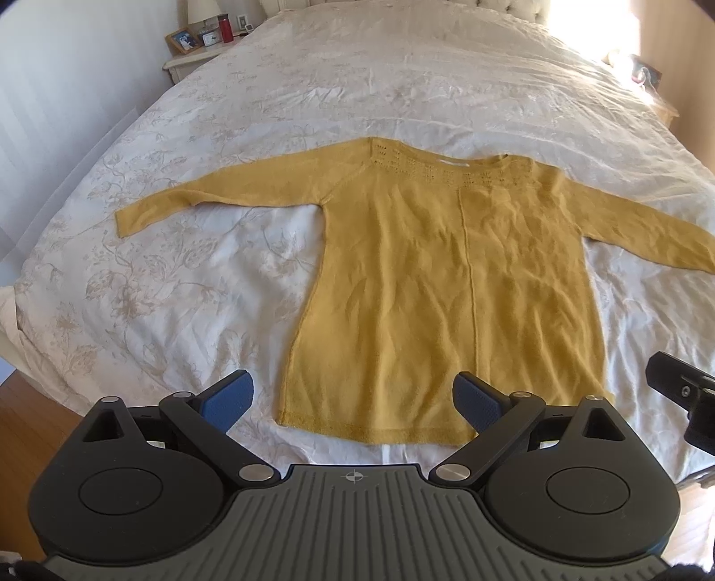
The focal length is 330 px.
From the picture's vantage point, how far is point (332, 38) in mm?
962

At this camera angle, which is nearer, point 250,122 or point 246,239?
point 246,239

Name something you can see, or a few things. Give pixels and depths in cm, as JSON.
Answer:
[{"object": "wide bed", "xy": [358, 89], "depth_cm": 69.0}]

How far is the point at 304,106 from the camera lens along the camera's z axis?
650mm

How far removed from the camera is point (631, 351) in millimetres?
326

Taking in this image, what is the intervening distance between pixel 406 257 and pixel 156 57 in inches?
73.37

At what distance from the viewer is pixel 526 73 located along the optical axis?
78.2 centimetres

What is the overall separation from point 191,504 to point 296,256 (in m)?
0.399

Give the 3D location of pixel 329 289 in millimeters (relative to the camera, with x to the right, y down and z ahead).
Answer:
(-30, -11, 400)

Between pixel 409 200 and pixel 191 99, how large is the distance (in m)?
0.715

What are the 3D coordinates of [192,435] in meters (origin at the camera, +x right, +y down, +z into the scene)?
(-0.041, 0.034, 0.071)

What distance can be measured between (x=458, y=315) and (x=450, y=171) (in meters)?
0.275

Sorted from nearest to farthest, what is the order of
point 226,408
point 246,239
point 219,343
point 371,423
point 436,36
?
point 226,408 < point 371,423 < point 219,343 < point 246,239 < point 436,36

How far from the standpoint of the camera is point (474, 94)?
0.676 m

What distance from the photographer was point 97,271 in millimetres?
403

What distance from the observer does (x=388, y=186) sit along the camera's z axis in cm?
49.4

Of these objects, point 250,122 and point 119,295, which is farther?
point 250,122

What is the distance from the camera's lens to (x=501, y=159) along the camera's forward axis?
0.512m
